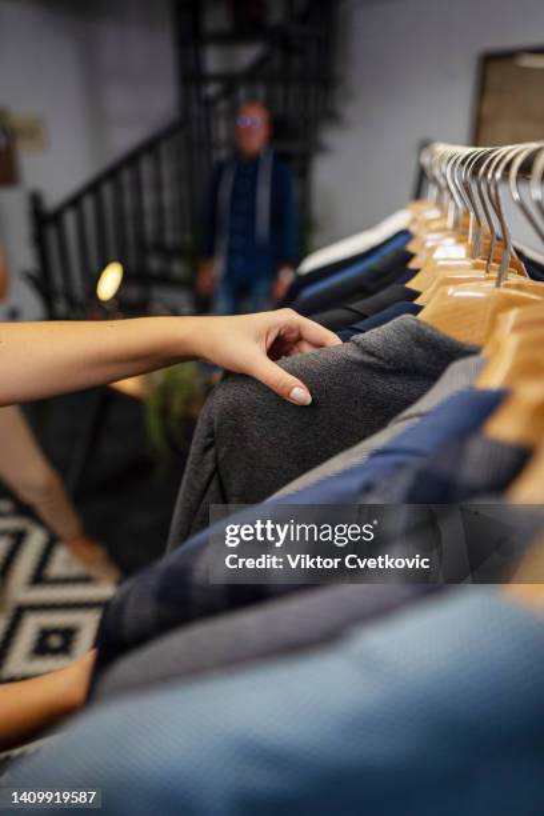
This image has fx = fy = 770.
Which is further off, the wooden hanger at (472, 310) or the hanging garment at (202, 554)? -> Measured from the camera, the farther of the wooden hanger at (472, 310) and the hanging garment at (202, 554) is the wooden hanger.
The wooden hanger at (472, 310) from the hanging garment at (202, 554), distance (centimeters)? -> The wooden hanger at (472, 310) and the hanging garment at (202, 554) are 38.9 centimeters apart.
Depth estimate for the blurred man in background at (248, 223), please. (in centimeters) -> Seen from the camera, the blurred man in background at (248, 223) lies at a depth of 291.2 centimeters.
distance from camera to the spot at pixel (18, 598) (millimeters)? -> The spot at pixel (18, 598) is at a depth of 1870 millimeters.
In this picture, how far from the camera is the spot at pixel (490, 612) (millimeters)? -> In this image, the depth of the spot at pixel (490, 612) is roughly 512 millimeters.
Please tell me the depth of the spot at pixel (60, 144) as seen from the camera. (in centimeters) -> The depth of the spot at pixel (60, 144) is 380.9 centimeters.
